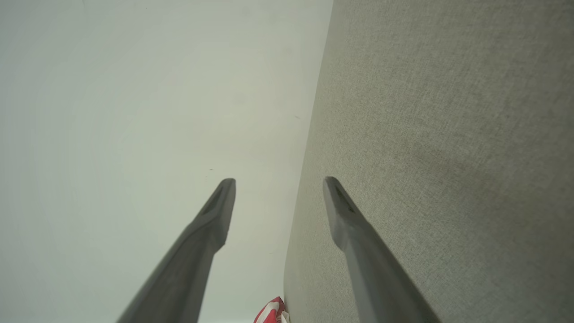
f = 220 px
Operator: The wall seen at column 112, row 112 is how far from the camera?
Robot: 57.5 cm
Operator: The fabric seen at column 448, row 135 is how far from the camera?
Robot: 13.9 cm
Operator: The spot at pixel column 347, row 31 is how far from the camera?
Robot: 27.6 cm
Operator: The spot at pixel column 266, row 11 is how far from the camera?
Robot: 49.2 cm
Operator: The spot at pixel column 367, row 208 is how far from the camera?
Robot: 22.0 cm
